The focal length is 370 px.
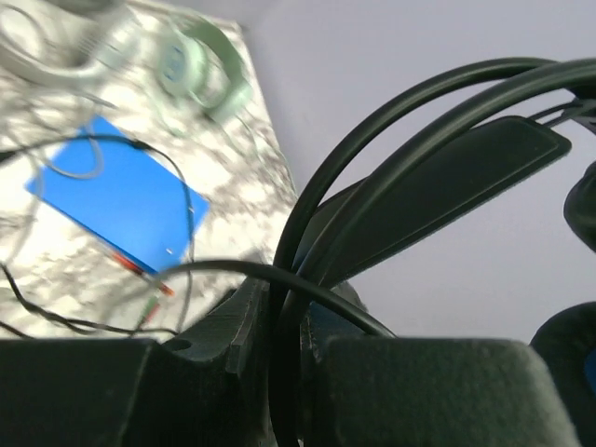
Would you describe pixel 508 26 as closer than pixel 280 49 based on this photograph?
Yes

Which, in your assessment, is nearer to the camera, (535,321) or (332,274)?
(332,274)

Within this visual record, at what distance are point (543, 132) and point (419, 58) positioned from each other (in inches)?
27.87

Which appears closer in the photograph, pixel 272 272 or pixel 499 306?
pixel 272 272

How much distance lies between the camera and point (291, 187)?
91.5 centimetres

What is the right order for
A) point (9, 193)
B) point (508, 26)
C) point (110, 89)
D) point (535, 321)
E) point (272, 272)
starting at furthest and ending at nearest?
point (535, 321)
point (508, 26)
point (110, 89)
point (9, 193)
point (272, 272)

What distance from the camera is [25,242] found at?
1.467ft

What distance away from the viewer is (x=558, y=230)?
65.3 centimetres

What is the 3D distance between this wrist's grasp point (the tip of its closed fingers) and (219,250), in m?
0.562

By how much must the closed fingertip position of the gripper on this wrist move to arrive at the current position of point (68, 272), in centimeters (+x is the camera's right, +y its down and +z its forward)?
(-30.1, 4.0, 32.9)

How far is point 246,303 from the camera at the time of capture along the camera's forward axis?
9.9cm

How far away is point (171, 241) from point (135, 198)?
0.285 ft

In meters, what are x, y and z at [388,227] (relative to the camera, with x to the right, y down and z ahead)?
(0.025, 0.000, 0.106)

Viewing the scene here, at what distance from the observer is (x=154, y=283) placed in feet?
1.873

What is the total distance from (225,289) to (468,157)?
0.622m

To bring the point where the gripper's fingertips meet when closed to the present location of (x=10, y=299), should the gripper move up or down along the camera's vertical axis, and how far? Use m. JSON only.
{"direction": "down", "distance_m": 0.065}

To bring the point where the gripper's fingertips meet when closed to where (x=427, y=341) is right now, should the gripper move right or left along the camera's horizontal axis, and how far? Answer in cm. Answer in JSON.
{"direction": "right", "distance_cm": 1.9}

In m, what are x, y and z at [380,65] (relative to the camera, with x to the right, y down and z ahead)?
(0.166, -0.341, 0.762)

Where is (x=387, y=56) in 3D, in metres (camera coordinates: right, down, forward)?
(0.179, -0.355, 0.750)

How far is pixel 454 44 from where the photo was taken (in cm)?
68.1

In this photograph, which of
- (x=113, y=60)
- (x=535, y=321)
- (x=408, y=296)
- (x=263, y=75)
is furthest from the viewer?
(x=263, y=75)

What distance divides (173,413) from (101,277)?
0.550 m

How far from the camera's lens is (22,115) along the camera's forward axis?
0.471 meters

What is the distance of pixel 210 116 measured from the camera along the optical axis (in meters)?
0.704

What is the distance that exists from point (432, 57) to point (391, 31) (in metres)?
0.102

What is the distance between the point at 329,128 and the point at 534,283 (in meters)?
0.538

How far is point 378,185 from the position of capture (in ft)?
0.318
